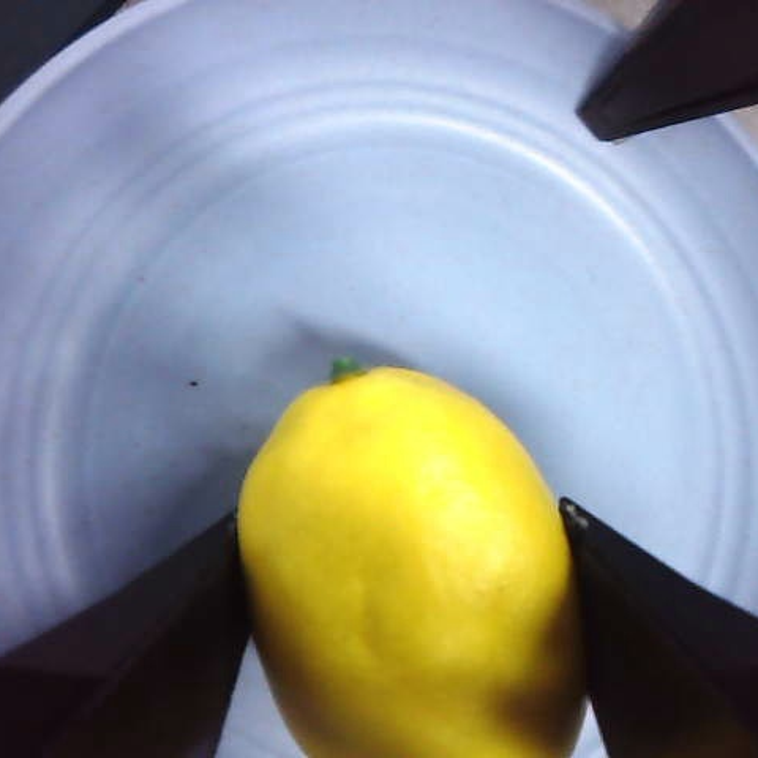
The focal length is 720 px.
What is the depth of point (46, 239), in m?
0.146
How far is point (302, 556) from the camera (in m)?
0.104
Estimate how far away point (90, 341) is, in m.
0.155
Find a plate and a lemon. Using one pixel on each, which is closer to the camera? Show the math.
Plate: at (240, 193), depth ≈ 16.8 cm
Lemon: at (405, 545), depth ≈ 10.0 cm
Depths: 10.0 < 16.8
Closer: lemon
